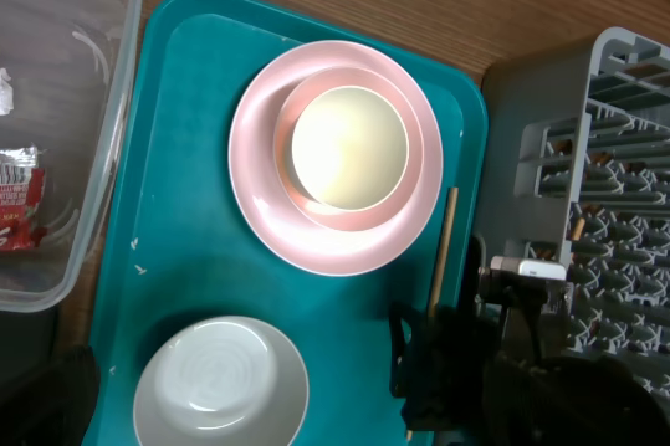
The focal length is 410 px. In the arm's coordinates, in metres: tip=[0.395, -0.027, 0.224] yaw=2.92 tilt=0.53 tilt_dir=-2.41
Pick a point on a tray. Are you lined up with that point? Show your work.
Tray: at (213, 276)
Spot straight below the gripper: (196, 256)
Gap right in the image ≈ 0.013 m
Gap up in the image ≈ -0.016 m
Image right, in the arm's axes = (cos(yaw), sin(yaw)) = (cos(2.92), sin(2.92)) = (-0.976, 0.220)
Image up, in the arm's axes = (-sin(yaw), cos(yaw)) = (-0.220, -0.976)
Move = gap right · image right + gap up · image up = 0.013 · (-0.976, 0.220) + (-0.016) · (-0.220, -0.976) = (-0.009, 0.018) m
New position = tip + move = (0.395, -0.027) + (-0.009, 0.018) = (0.386, -0.009) m
Length of the move = √((-0.009)² + 0.018²) = 0.02012 m
Lined up (within 0.02 m)? 0.02012 ≥ 0.02, so no
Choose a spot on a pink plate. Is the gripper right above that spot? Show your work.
Pink plate: at (326, 251)
Spot straight below the gripper: (196, 256)
Gap right in the image ≈ 0.104 m
Gap up in the image ≈ 0.003 m
Image right, in the arm's axes = (cos(yaw), sin(yaw)) = (cos(2.92), sin(2.92)) = (-0.976, 0.220)
Image up, in the arm's axes = (-sin(yaw), cos(yaw)) = (-0.220, -0.976)
Move = gap right · image right + gap up · image up = 0.104 · (-0.976, 0.220) + 0.003 · (-0.220, -0.976) = (-0.102, 0.020) m
New position = tip + move = (0.395, -0.027) + (-0.102, 0.020) = (0.293, -0.007) m
Length of the move = √((-0.102)² + 0.020²) = 0.104 m
Lined up (within 0.02 m)? 0.104 ≥ 0.02, so no
